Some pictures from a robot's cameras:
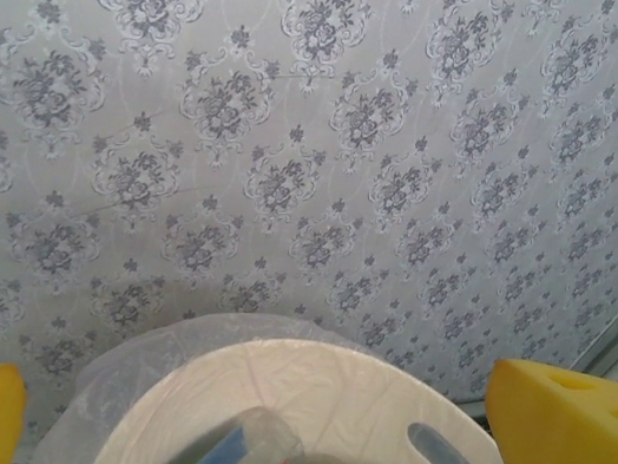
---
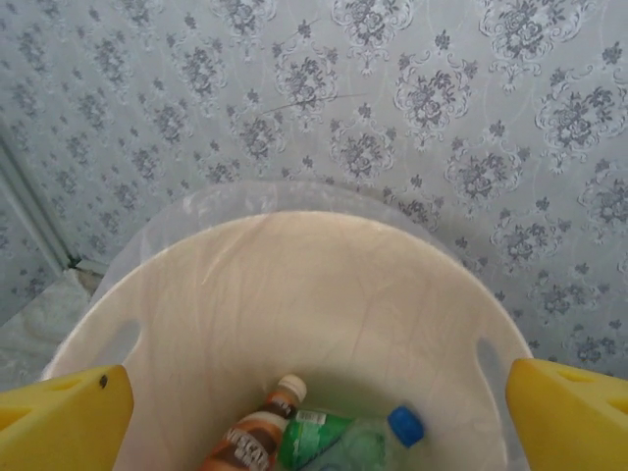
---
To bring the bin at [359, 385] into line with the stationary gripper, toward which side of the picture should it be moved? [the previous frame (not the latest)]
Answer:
left
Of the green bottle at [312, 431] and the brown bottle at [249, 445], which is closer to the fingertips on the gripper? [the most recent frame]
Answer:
brown bottle
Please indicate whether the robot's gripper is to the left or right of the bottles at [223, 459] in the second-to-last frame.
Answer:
right
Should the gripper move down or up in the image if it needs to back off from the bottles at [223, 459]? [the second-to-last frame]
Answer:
up
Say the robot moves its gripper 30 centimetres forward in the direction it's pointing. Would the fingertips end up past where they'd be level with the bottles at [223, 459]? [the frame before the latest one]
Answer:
Yes.
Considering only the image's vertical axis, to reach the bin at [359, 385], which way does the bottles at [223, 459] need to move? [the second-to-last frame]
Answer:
up
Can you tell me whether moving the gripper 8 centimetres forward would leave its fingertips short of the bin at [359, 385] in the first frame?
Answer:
Yes.
